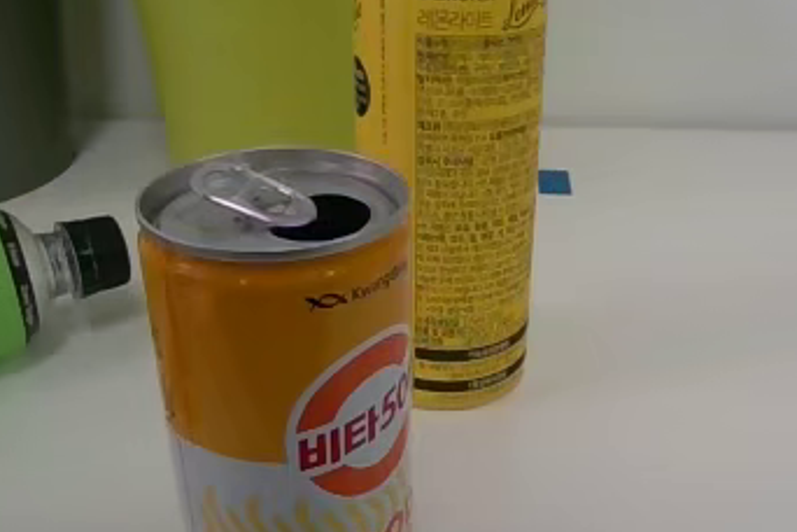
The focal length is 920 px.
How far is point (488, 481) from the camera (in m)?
0.31
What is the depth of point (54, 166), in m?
0.53
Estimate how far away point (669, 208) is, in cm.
51.6
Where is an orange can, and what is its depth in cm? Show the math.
Pixel: (290, 442)
Edges: (173, 444), (406, 444)
Size in the image = 406 - 173 = 233 px
Real size ~ 4.7 cm
Depth = focal length * real size / size in the image = 920 * 4.7 / 233 = 18.6 cm
